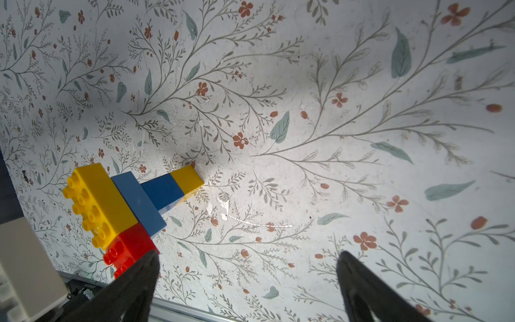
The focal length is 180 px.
The gripper backs away from the yellow-and-blue handle at pixel column 173, row 187 by moving to the right.
To align with the gripper, the blue block at pixel column 130, row 200 must be shifted in the image frame to the right.
